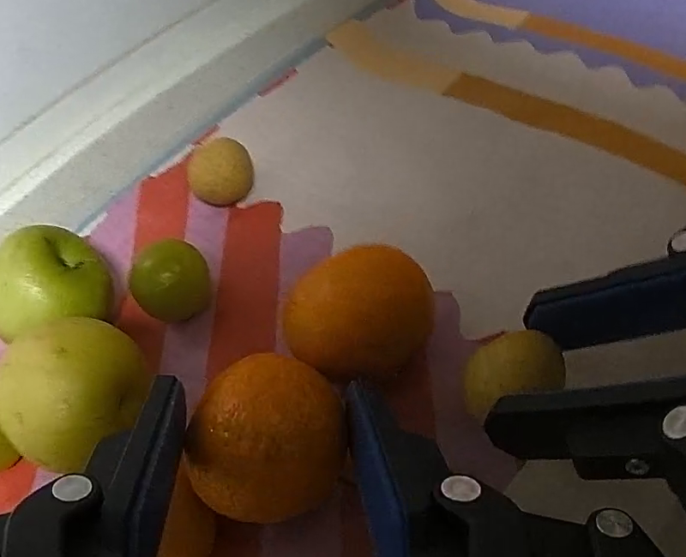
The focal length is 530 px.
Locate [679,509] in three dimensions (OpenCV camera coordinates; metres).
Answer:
(0.095, 0.063, 0.113)

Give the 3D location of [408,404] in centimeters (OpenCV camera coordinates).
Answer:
(2.0, 3.7, 15.1)

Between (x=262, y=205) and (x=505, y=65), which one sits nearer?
(x=262, y=205)

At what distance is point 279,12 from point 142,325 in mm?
171

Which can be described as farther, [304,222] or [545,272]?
[304,222]

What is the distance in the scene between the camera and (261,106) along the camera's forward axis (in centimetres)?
24.6

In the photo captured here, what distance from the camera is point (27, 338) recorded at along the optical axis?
0.131 metres

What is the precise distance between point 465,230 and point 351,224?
43 mm

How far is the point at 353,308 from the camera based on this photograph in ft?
0.428

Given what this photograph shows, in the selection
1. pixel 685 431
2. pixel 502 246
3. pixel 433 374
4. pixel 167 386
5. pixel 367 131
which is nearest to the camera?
pixel 685 431

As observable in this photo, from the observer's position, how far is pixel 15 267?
15.3cm

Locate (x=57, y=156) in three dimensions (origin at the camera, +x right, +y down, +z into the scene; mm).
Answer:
(-121, -52, 196)

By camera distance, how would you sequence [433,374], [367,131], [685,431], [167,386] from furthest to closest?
[367,131] > [433,374] > [167,386] > [685,431]

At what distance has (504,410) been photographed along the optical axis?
111mm

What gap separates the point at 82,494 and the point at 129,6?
0.207m

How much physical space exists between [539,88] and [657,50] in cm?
9.3

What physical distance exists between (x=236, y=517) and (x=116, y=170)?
0.165 meters

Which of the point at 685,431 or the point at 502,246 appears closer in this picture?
the point at 685,431

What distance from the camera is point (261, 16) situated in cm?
24.1

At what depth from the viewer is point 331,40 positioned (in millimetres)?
269

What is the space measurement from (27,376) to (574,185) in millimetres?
200

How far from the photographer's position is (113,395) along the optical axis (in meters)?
0.132

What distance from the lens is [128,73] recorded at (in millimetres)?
211
